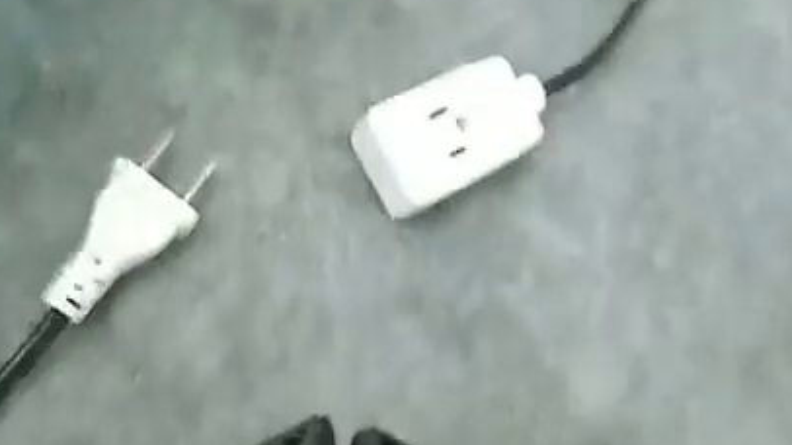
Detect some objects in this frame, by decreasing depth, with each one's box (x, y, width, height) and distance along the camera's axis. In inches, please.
- white power plug: [351, 57, 195, 162]; 9.3 in
- white power plug: [43, 133, 172, 191]; 8.6 in

